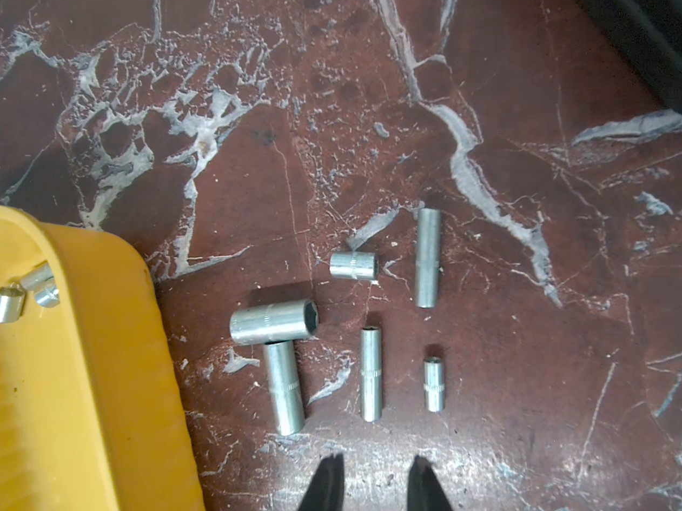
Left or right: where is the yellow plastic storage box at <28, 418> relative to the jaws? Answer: left
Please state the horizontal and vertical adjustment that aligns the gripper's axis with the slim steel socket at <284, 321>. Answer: left 4.8 cm, down 2.4 cm
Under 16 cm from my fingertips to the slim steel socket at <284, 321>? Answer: yep
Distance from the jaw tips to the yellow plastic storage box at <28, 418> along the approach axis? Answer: 12.4 cm
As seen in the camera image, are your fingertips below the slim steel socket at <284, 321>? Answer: yep
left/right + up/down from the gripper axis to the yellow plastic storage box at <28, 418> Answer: left 24.7 cm, down 11.9 cm
